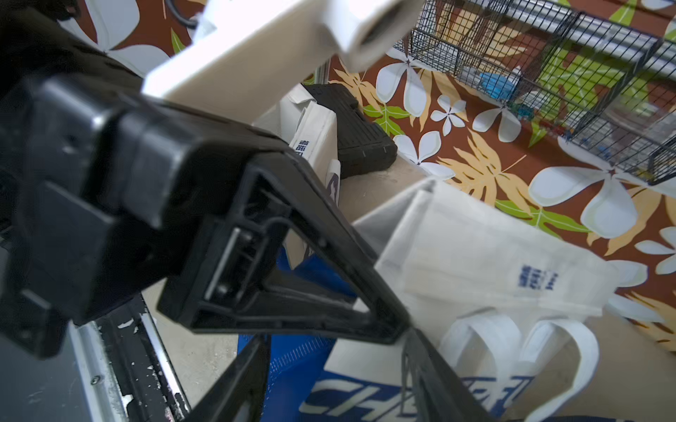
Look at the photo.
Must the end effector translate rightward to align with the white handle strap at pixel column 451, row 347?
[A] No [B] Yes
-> B
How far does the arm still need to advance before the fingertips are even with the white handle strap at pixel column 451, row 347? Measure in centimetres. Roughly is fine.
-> 1 cm.
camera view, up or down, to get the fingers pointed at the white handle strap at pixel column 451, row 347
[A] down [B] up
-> A
